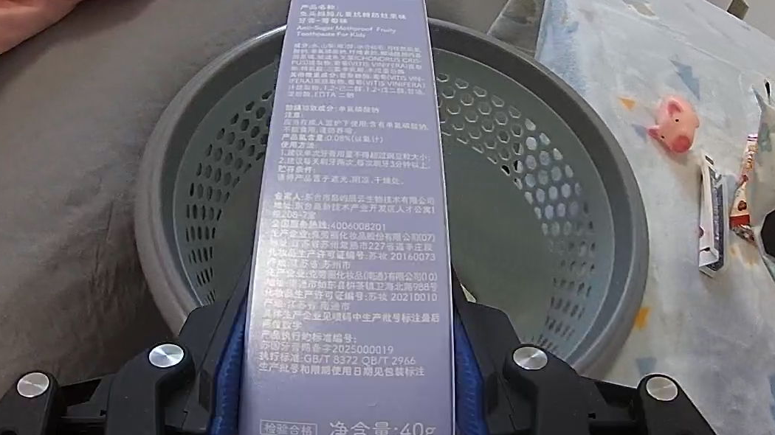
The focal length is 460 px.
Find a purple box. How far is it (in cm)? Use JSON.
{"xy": [346, 417], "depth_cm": 8.0}
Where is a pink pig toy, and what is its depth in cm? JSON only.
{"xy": [678, 121], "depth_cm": 24.9}
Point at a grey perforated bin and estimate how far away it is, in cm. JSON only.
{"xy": [548, 224], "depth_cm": 28.6}
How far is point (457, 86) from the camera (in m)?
0.316
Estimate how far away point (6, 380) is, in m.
0.136
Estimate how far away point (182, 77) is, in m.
0.252
